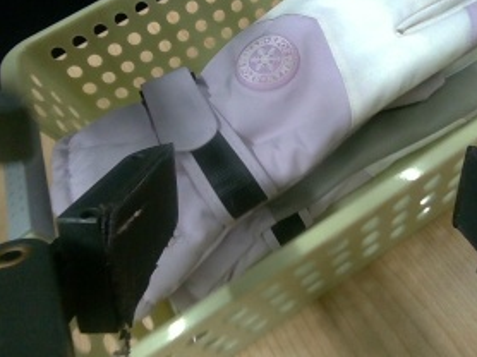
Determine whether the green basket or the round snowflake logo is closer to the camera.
the round snowflake logo
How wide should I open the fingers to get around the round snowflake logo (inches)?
1.1 inches
